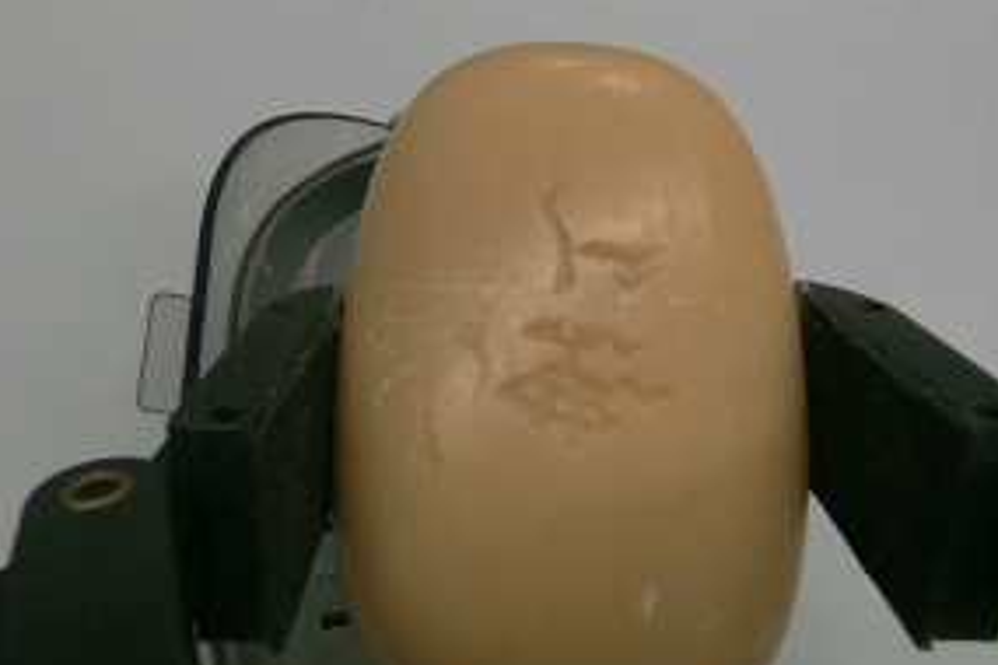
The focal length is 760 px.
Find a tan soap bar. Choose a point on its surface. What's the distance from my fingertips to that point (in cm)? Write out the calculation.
Where the fingertips would meet: pixel (551, 344), depth ≈ 11.4 cm
Tan soap bar: pixel (572, 404), depth ≈ 7.5 cm
Ahead = object depth - fingertip depth = 7.5 - 11.4 = -3.9 cm
Right of the fingertips ≈ -0.1 cm
Down from the fingertips ≈ 0.3 cm
Distance = √(ahead² + right² + down²) = √((-3.9)² + (-0.1)² + 0.3²) = 3.9 cm
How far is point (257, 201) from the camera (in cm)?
15.2
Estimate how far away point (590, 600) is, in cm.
7.1
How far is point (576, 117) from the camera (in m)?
0.09
